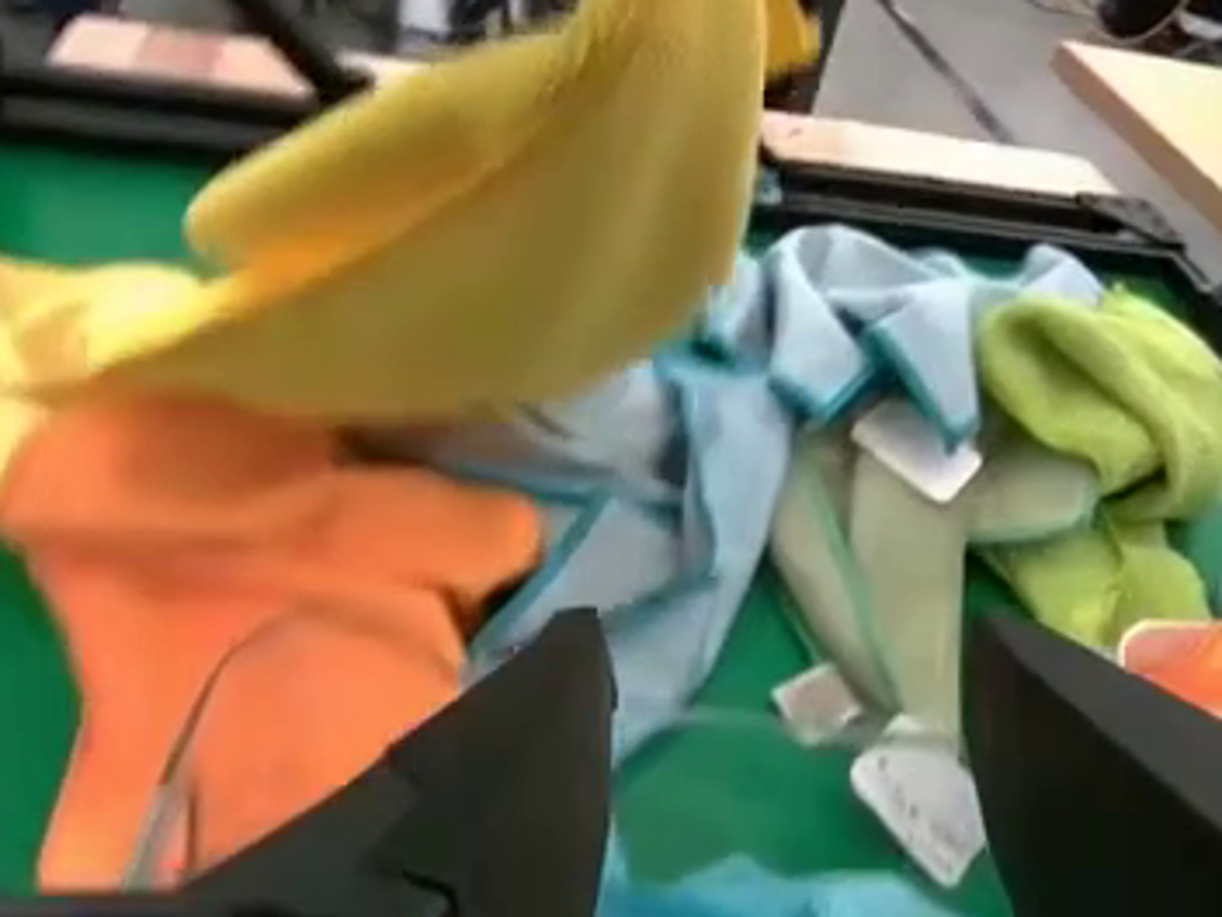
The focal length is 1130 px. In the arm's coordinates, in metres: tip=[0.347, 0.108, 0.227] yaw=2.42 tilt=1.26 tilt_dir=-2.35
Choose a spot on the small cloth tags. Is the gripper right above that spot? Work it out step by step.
Small cloth tags: pixel (907, 804)
Where the gripper would land: below the picture
Error right in the picture ≈ 0.107 m
Error up in the picture ≈ 0.159 m
Picture right, in the arm's axes = (cos(yaw), sin(yaw)) = (cos(2.42), sin(2.42)) = (-0.751, 0.661)
Picture up, in the arm's axes = (-sin(yaw), cos(yaw)) = (-0.661, -0.751)
Move = error right * picture right + error up * picture up = 0.107 * (-0.751, 0.661) + 0.159 * (-0.661, -0.751) = (-0.185, -0.049) m
Goal = tip + move = (0.347, 0.108) + (-0.185, -0.049) = (0.162, 0.059) m
Length of the move = sqrt((-0.185)^2 + (-0.049)^2) = 0.191 m
Lined up (within 0.02 m)? 0.191 >= 0.02, so no
